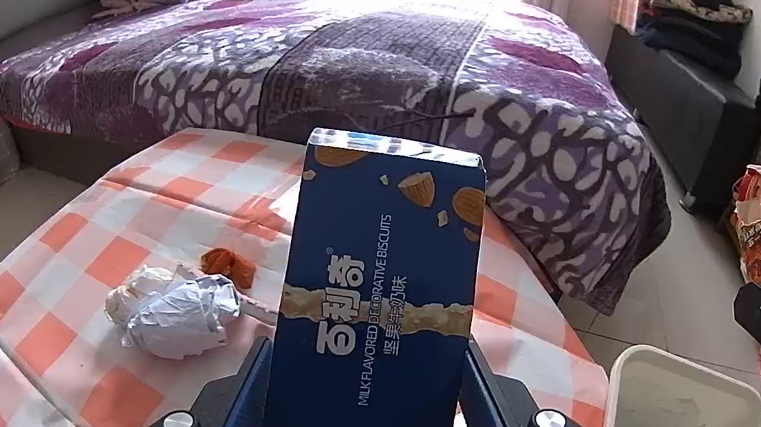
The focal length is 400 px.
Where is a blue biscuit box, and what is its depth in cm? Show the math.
Location: (374, 322)
Opposite edges: (284, 286), (472, 315)
Span in pixels = √((472 - 284)² + (315 - 286)²) = 190 px
Actual span ≈ 5.3 cm
Depth = focal length · actual span / span in pixels = 400 · 5.3 / 190 = 11.2 cm
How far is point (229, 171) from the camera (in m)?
0.448
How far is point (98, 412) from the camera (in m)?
0.229
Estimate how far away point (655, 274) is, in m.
0.729
